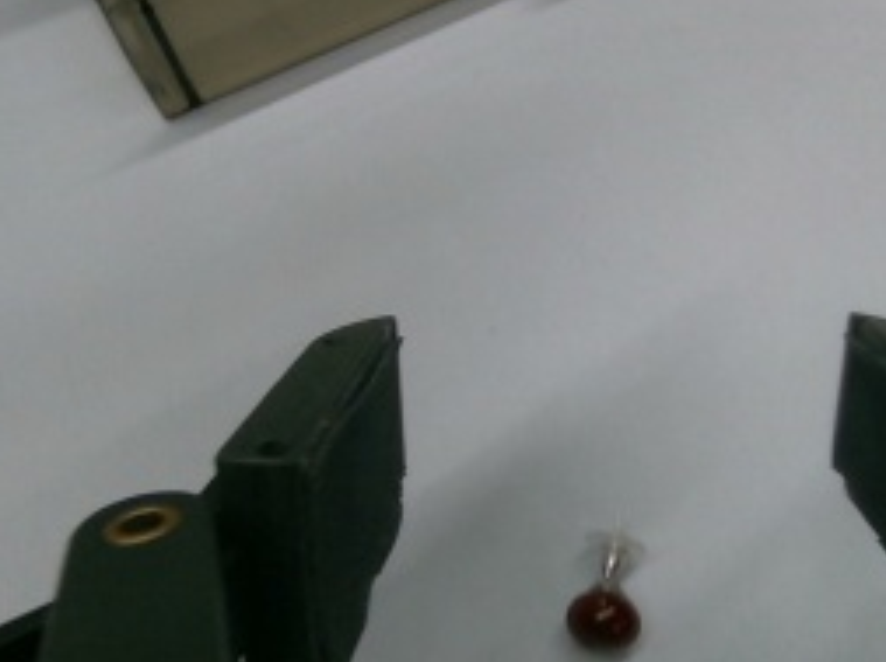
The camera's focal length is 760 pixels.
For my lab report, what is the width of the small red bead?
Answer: 1.1 cm
